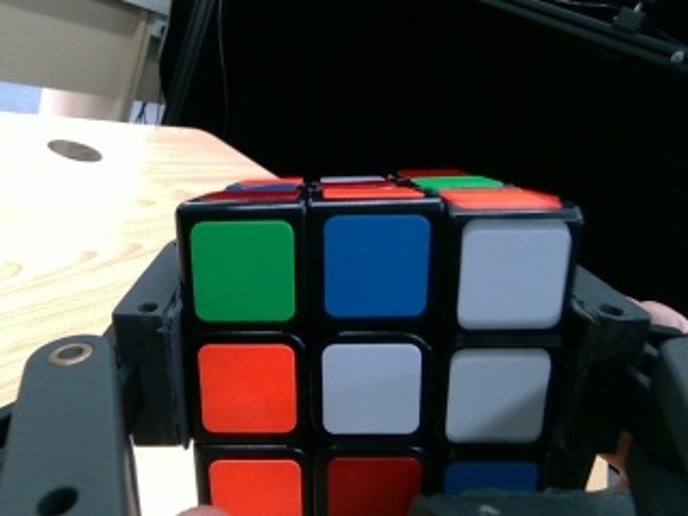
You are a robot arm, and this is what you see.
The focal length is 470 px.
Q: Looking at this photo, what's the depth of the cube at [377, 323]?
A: 7.9 centimeters
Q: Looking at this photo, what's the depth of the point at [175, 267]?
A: 8.9 centimeters
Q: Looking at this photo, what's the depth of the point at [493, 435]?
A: 8.2 centimeters
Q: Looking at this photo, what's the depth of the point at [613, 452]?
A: 8.1 centimeters
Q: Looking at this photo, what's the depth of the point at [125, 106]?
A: 170.8 centimeters
